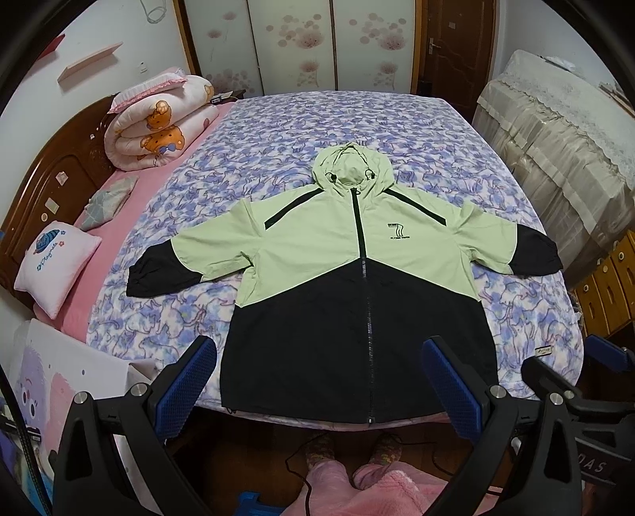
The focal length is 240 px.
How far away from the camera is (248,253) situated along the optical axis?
590 mm

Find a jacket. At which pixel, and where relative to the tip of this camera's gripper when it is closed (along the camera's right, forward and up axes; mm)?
(349, 285), offset (73, 400, -3)

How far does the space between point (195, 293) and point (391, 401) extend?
0.50m

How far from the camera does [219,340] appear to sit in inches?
19.13

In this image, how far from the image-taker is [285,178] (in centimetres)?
77.9

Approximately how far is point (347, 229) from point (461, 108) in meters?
3.06

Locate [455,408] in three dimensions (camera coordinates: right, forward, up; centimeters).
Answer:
(5.5, 7.4, -5.6)

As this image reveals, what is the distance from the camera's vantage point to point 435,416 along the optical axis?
0.38 meters

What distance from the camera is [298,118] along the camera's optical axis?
112.0 cm

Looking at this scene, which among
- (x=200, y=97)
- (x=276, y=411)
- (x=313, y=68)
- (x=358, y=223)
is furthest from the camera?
(x=313, y=68)

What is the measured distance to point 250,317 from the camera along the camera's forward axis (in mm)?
503

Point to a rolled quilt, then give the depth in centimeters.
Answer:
[158, 123], 84.9 centimeters

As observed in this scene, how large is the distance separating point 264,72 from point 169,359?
248.7 cm

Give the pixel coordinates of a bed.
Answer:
(302, 119)

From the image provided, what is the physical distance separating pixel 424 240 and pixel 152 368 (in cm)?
73.1

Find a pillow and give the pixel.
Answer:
(55, 266)

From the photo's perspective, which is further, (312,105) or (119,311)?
(312,105)

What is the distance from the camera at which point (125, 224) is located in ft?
2.51

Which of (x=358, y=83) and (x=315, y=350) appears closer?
(x=315, y=350)

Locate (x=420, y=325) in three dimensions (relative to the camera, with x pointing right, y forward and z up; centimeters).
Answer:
(21.7, 46.2, -11.8)

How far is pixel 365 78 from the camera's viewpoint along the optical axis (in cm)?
174.5
